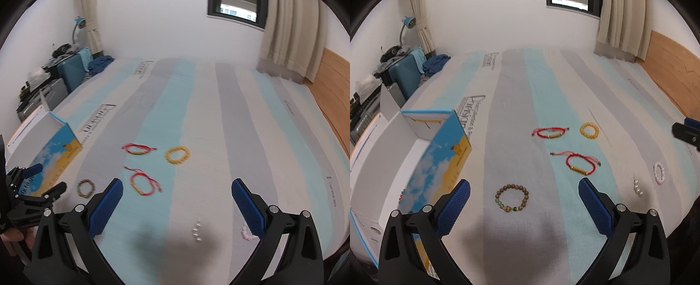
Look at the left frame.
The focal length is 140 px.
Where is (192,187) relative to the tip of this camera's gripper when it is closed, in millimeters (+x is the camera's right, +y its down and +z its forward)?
(32, 72, 190)

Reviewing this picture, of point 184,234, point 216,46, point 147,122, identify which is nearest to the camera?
point 184,234

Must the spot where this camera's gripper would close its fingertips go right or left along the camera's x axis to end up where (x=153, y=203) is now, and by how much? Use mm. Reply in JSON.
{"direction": "left", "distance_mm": 60}

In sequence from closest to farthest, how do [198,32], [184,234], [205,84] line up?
[184,234]
[205,84]
[198,32]

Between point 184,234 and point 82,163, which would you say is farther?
point 82,163

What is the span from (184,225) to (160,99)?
52.6cm

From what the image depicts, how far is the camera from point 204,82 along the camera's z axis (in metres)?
0.725

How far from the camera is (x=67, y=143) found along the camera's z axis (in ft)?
1.031

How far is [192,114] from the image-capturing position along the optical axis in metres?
0.524

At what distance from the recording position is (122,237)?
0.227 metres

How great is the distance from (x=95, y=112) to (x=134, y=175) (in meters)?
0.407

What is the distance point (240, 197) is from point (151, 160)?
30.3 cm

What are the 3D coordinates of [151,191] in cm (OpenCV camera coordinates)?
(-6.5, 11.6, 30.6)

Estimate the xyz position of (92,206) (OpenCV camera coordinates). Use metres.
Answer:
(-0.055, 0.040, 0.066)

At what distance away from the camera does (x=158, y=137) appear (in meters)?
0.435

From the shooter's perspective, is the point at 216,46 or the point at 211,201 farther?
the point at 216,46

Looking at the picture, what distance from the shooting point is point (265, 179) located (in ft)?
1.076

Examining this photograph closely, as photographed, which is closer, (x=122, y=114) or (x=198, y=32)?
(x=122, y=114)

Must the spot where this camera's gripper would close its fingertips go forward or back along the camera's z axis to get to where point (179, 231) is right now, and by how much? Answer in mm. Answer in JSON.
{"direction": "forward", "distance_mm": 118}

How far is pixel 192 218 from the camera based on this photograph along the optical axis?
266mm

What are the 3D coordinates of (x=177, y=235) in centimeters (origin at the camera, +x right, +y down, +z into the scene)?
(-0.3, 20.0, 24.0)

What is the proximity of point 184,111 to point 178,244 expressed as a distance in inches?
18.38

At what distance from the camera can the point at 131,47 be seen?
92.7 centimetres

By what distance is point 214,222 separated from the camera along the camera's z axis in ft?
0.853

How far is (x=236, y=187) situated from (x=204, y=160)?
0.272 m

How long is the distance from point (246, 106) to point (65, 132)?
74.3cm

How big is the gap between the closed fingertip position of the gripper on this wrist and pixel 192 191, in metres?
0.202
